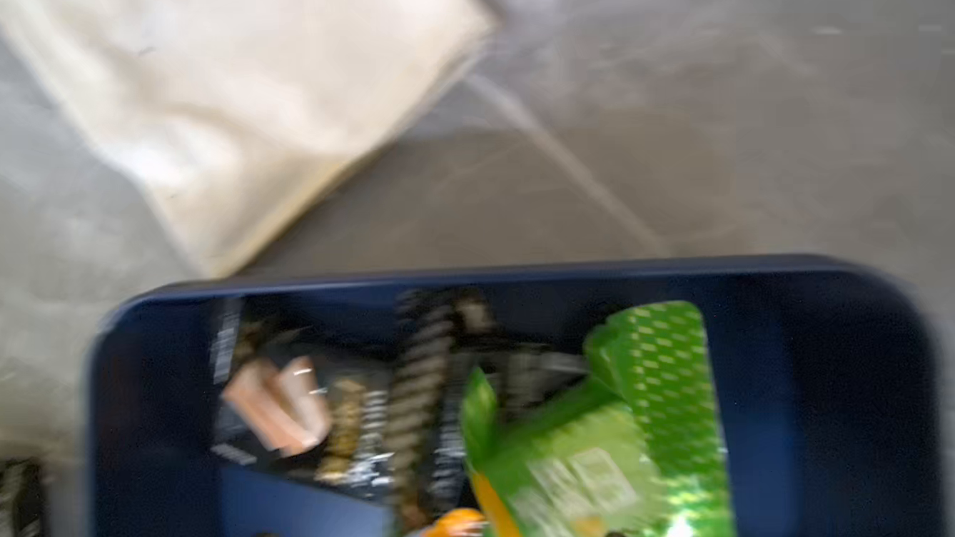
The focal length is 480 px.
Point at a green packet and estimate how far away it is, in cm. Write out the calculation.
Pixel: (613, 461)
Edge pixels: (471, 482), (721, 443)
Size in the image = sqrt((721 - 471)**2 + (482 - 443)**2) = 253 px
Physical size ~ 6.3 cm
Depth = focal length * physical size / size in the image = 480 * 6.3 / 253 = 12.0 cm
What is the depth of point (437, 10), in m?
0.160
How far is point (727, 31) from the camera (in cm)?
15.6
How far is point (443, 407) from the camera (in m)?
0.142
